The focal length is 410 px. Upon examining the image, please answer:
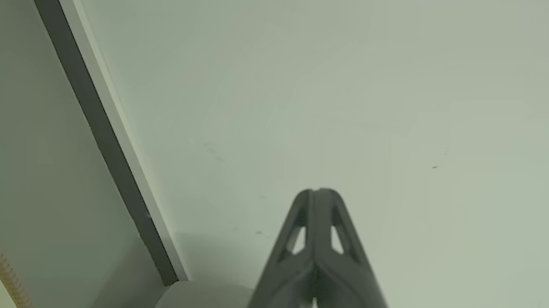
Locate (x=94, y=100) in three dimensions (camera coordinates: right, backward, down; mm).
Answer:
(-283, -675, -85)

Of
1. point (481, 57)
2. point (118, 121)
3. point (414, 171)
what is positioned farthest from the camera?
point (118, 121)

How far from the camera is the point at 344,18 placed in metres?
0.528

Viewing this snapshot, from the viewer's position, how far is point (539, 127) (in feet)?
1.619

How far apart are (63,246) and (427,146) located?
1.917 feet

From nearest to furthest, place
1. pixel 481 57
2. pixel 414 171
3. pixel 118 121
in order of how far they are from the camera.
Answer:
pixel 481 57, pixel 414 171, pixel 118 121

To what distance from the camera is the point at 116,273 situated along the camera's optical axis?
2.488 ft

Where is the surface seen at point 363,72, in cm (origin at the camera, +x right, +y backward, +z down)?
(12.0, -53.8, -10.8)

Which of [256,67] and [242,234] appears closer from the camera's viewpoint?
[256,67]

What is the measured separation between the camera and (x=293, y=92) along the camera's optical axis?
0.607 metres

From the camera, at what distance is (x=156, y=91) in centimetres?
65.3

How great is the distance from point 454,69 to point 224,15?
0.317m

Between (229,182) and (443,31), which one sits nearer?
(443,31)

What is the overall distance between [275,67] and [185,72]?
139 millimetres

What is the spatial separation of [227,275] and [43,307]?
1.061ft

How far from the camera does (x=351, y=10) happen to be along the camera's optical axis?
1.701 ft

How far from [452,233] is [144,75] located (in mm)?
532

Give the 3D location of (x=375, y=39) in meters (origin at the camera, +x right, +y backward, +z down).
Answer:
(0.129, -0.514, -0.145)

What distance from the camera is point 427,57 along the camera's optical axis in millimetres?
497

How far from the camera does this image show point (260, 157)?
2.214 feet

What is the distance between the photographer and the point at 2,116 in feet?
1.863

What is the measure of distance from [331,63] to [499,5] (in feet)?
0.707

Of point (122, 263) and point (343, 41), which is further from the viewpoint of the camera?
point (122, 263)
